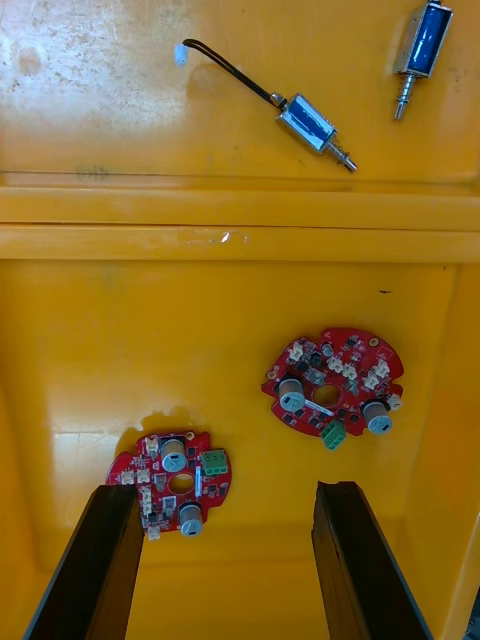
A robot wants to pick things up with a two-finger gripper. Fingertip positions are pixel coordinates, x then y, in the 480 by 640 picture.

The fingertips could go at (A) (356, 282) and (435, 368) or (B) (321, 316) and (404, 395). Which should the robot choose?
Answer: B

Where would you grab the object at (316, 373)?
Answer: [[316, 442], [409, 354]]

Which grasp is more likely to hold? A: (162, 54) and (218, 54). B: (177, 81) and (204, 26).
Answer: B

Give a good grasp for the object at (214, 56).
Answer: [[198, 87], [209, 29]]

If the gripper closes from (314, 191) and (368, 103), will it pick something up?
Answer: No

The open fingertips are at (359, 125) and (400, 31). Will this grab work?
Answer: No

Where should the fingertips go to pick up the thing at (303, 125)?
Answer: [[292, 162], [336, 104]]

